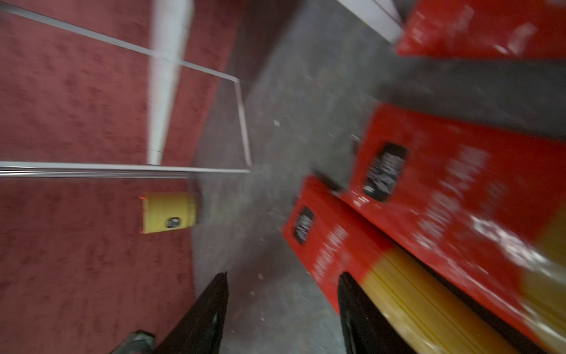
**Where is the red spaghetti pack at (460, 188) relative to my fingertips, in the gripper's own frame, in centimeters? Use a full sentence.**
Move 10 cm to the right, 3 cm up and 3 cm forward.

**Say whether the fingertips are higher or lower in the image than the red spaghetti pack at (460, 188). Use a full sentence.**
The fingertips are lower in the image.

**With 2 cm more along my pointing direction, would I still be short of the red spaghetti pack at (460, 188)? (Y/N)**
Y.

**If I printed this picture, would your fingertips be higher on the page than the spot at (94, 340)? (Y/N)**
Y.

